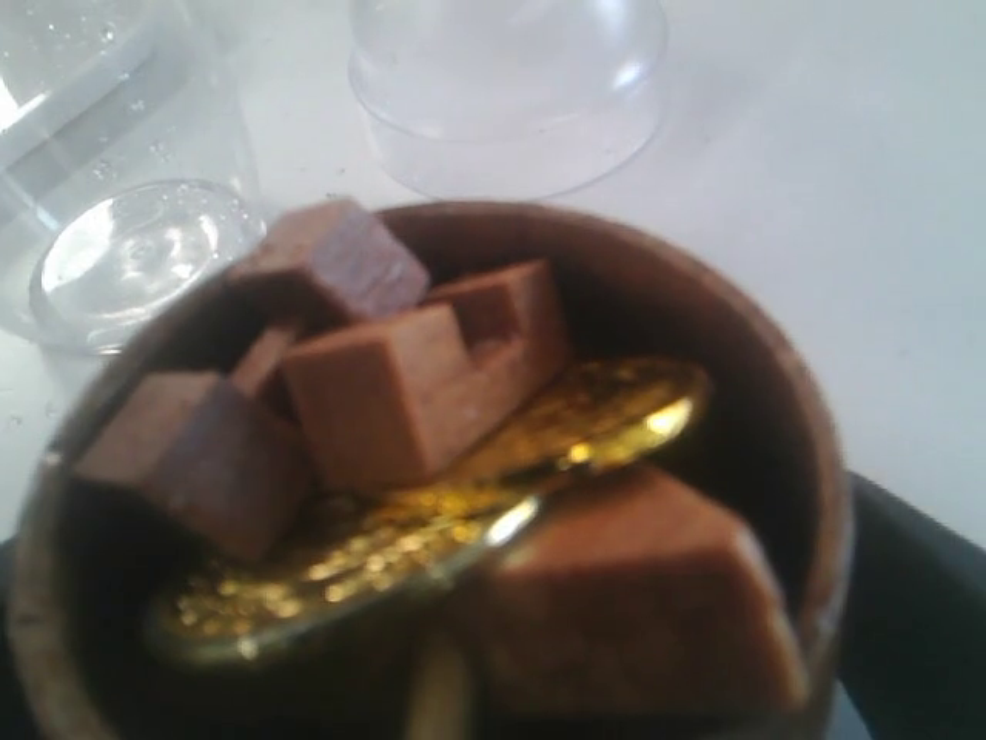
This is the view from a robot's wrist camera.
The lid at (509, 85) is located 4.6in from the end effector's fingertips.
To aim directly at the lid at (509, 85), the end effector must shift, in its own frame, up.
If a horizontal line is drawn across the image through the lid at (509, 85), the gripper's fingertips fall below it.
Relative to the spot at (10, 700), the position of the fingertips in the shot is higher.
